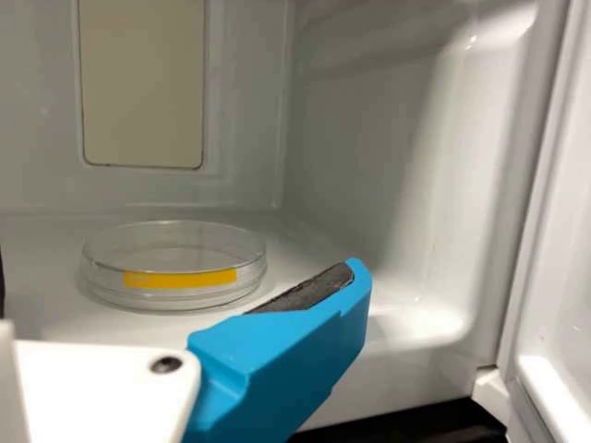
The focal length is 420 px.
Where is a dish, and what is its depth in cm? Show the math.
Pixel: (176, 293)
Opposite edges: (79, 265), (266, 265)
Apparent size = 266 - 79 = 187 px
Actual size ≈ 8.5 cm
Distance from the camera = focal length · actual size / apparent size = 420 · 8.5 / 187 = 19.1 cm
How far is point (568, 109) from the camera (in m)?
0.149
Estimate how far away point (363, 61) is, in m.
0.259
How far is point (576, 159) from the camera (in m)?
0.147
